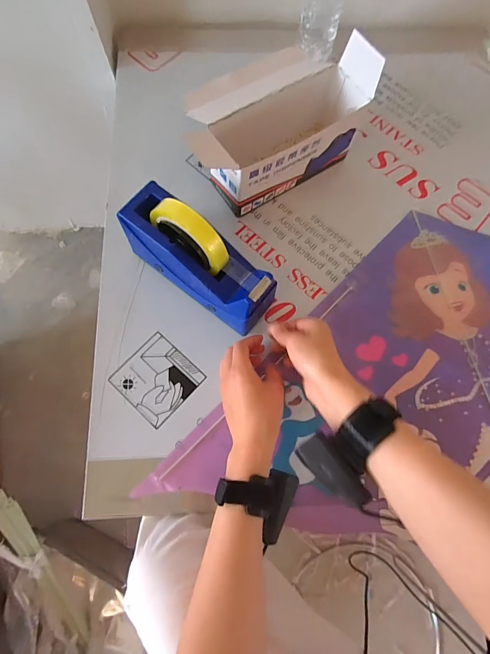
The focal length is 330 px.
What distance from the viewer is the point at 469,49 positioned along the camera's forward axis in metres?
0.62

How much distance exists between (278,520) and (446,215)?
50.2 centimetres

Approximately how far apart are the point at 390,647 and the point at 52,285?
1.24 metres

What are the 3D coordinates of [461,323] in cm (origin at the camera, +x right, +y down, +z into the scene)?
(30.2, -0.6, 46.6)

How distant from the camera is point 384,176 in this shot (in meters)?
0.54

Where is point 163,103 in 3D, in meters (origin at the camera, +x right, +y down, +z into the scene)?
(-0.133, -0.366, 0.548)

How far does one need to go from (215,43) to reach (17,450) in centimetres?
101.6

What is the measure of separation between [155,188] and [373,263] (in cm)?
32.1

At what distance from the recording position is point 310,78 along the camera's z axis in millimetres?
460

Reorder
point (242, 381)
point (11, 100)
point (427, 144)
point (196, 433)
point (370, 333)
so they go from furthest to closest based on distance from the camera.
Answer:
point (11, 100)
point (427, 144)
point (370, 333)
point (196, 433)
point (242, 381)

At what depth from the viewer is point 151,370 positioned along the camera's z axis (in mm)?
444

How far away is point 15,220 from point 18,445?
1.979ft

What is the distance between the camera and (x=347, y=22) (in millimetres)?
604

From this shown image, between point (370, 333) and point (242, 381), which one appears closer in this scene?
point (242, 381)

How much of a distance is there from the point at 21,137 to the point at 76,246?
29.2cm

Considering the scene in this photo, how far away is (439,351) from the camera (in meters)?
0.46

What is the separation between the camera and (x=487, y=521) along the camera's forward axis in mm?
227

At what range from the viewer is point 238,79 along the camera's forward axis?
0.47m

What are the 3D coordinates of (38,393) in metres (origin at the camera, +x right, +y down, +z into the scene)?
(-0.539, 0.173, 0.870)

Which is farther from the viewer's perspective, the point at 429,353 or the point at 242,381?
the point at 429,353

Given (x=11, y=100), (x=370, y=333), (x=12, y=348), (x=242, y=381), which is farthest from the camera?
(x=12, y=348)

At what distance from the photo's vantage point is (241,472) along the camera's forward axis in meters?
0.33
